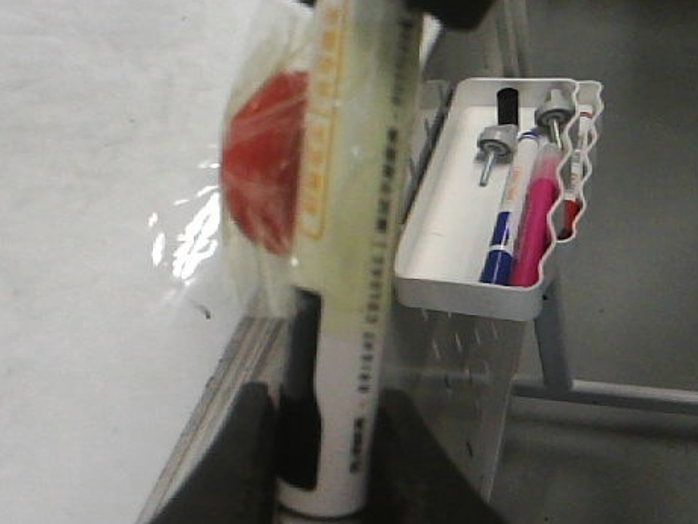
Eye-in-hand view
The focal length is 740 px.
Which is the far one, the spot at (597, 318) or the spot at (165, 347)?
the spot at (597, 318)
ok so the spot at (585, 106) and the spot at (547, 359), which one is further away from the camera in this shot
The spot at (547, 359) is further.
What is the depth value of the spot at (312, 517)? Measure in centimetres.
I'd say 10.6cm.
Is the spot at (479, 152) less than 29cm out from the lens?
nope
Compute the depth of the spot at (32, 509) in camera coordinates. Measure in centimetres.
17.7cm or so.
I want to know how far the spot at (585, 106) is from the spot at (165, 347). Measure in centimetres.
~42.8cm
